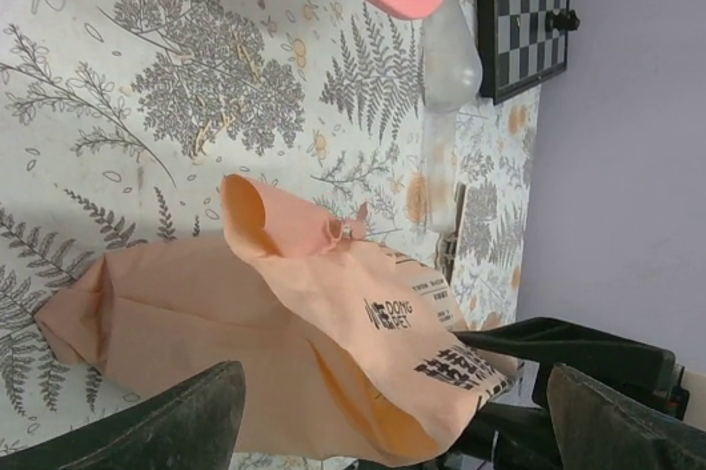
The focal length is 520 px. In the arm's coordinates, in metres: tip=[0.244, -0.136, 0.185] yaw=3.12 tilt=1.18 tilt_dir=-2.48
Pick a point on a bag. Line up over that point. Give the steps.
Bag: pixel (356, 373)
Spot straight below the gripper: (68, 307)
Gap right in the picture ≈ 0.012 m
Gap up in the picture ≈ -0.009 m
Picture right, in the arm's axes = (cos(yaw), sin(yaw)) = (cos(3.12), sin(3.12)) = (-1.000, 0.022)
Picture up, in the arm's axes = (-sin(yaw), cos(yaw)) = (-0.022, -1.000)
Move = gap right × picture right + gap up × picture up = 0.012 × (-1.000, 0.022) + (-0.009) × (-0.022, -1.000) = (-0.012, 0.009) m
Target = tip + move = (0.244, -0.136) + (-0.012, 0.009) = (0.232, -0.127) m
Distance to move = √((-0.012)² + 0.009²) = 0.015 m
Lined up before the move (within 0.02 m)? 0.015 < 0.02, so yes
